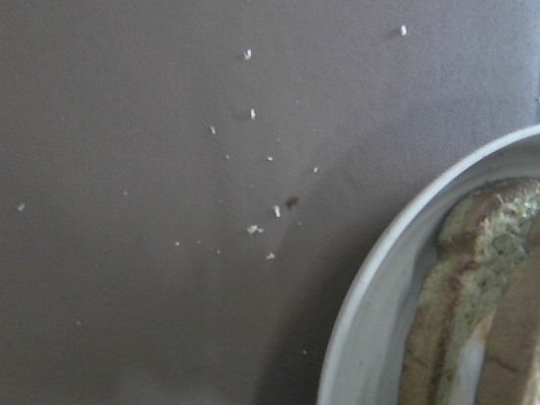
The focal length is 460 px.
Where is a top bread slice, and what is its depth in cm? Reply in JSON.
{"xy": [486, 227], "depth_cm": 15.3}
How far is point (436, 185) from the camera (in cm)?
14.7
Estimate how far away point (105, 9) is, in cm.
13.4
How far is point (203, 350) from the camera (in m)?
0.148
